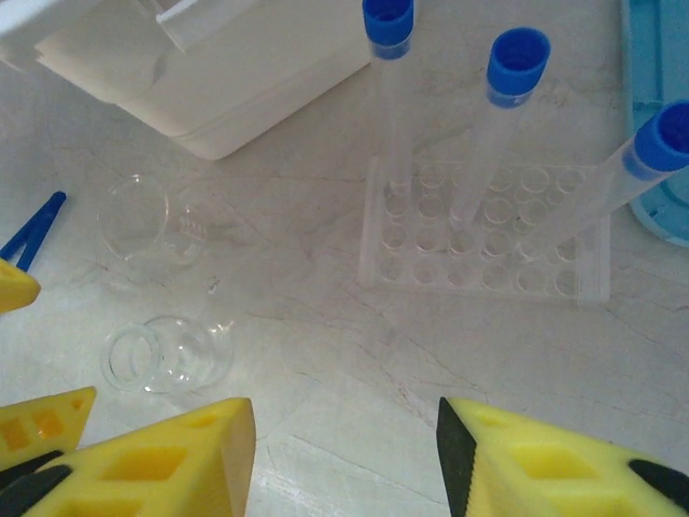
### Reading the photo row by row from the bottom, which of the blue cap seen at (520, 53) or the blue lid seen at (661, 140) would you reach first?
the blue lid

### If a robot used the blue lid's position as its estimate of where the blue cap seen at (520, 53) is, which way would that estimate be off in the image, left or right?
right

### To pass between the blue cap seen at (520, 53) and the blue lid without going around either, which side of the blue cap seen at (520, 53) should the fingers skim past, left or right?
right

